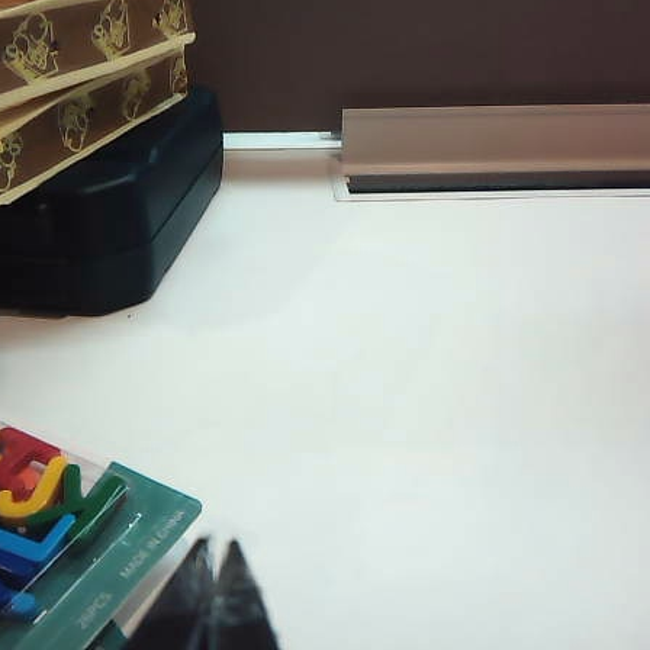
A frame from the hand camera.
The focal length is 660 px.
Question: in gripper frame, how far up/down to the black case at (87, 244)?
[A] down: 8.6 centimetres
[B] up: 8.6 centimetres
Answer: [A]

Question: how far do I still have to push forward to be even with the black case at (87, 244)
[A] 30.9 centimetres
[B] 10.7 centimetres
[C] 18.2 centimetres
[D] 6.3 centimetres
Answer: [A]

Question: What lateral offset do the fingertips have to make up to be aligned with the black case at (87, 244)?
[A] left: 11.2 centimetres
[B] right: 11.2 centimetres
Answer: [A]

